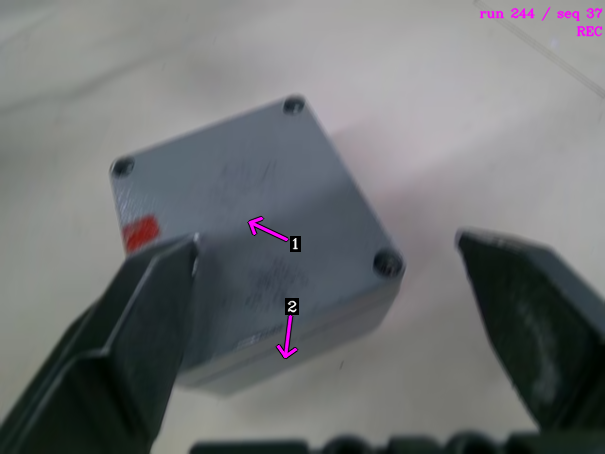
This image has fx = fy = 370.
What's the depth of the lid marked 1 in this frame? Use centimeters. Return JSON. {"result_cm": 11}
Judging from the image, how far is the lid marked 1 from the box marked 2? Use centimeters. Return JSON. {"result_cm": 4}
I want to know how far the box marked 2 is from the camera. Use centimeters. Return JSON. {"result_cm": 12}
